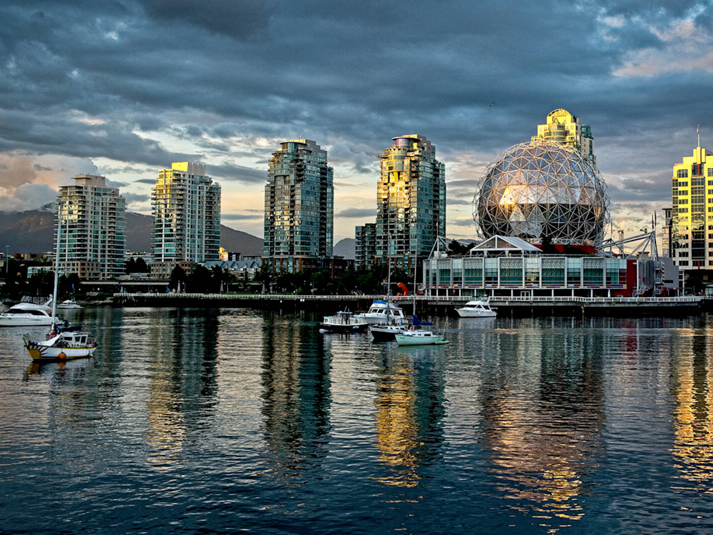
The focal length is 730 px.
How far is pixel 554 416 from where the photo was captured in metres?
43.8

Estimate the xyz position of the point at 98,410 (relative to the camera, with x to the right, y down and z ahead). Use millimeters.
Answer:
(-15930, 8842, 45124)

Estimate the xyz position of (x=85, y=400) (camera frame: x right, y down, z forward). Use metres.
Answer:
(-17.94, 8.84, 48.37)

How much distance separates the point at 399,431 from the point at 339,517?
13.0 m

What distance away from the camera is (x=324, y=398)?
49.4 meters

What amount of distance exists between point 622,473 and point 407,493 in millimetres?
10102

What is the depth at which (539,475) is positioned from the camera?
104ft

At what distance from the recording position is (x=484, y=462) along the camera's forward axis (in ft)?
111

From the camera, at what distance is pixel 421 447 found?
119 ft

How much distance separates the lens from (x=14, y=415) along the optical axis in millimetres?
43717

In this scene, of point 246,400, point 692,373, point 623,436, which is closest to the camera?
point 623,436

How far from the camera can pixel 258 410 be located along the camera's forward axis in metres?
45.1

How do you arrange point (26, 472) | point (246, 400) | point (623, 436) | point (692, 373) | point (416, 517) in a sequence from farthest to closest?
point (692, 373), point (246, 400), point (623, 436), point (26, 472), point (416, 517)

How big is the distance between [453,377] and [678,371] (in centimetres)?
2117

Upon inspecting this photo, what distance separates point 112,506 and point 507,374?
4039cm

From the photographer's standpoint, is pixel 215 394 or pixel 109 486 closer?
pixel 109 486

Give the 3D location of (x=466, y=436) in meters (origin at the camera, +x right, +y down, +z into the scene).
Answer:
(5.84, 9.01, 38.52)

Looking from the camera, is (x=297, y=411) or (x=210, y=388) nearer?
(x=297, y=411)

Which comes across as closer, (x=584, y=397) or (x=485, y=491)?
(x=485, y=491)

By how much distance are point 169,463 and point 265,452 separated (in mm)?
4549

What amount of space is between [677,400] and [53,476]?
3923 cm

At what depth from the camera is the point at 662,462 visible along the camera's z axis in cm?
3384

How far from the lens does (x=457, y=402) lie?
158ft
